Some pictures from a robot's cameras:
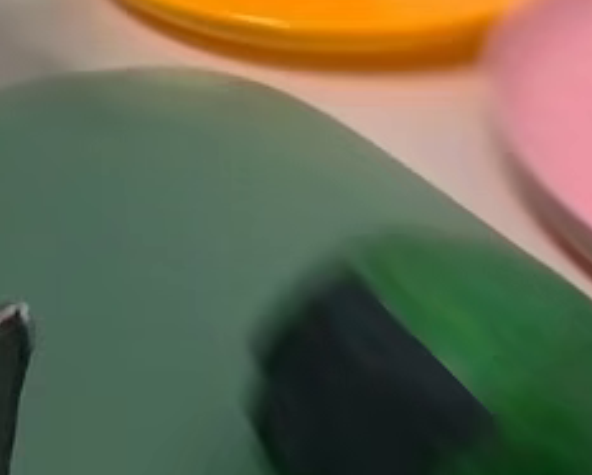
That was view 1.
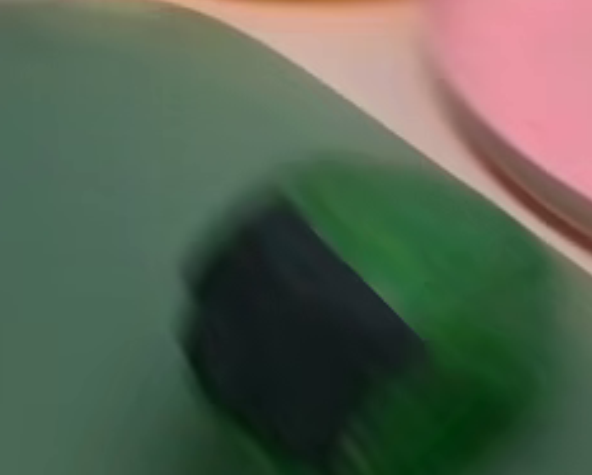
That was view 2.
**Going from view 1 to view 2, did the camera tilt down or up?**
Down.

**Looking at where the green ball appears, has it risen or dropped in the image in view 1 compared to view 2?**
Dropped.

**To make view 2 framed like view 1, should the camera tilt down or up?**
Up.

